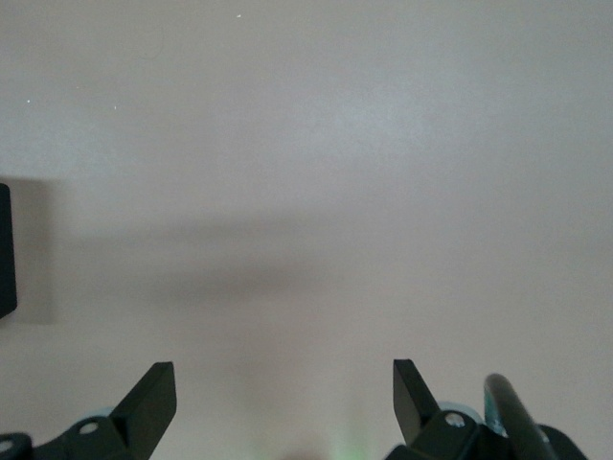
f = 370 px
Question: Depth to the spot at (267, 195), please. (in cm)
Answer: 61.2

Question: How much distance lies between the spot at (396, 301) and the spot at (141, 341), point to point in cm?
Answer: 46.1

Question: Guess how far the spot at (146, 80) is from the lens. (in cm)
Answer: 58.1

Question: Let me check the distance from the spot at (315, 96) to the spot at (267, 195). (in cm)
Answer: 17.4

Question: Where along the depth axis is the spot at (213, 113), counting from the camera in cm?
Answer: 58.9

